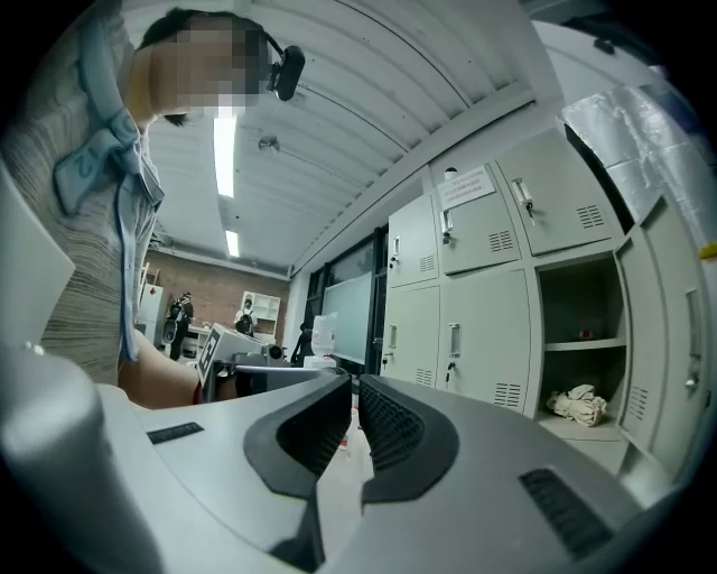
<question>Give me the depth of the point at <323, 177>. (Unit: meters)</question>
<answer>1.763 meters</answer>
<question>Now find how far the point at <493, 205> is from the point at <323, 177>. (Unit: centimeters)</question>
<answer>188.0 centimeters</answer>
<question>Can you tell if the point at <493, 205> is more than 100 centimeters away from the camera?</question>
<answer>No</answer>
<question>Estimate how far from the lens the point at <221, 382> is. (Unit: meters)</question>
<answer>0.133 meters</answer>
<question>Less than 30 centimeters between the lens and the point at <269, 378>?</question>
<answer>Yes</answer>
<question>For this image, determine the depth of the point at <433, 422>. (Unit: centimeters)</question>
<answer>5.2 centimeters</answer>
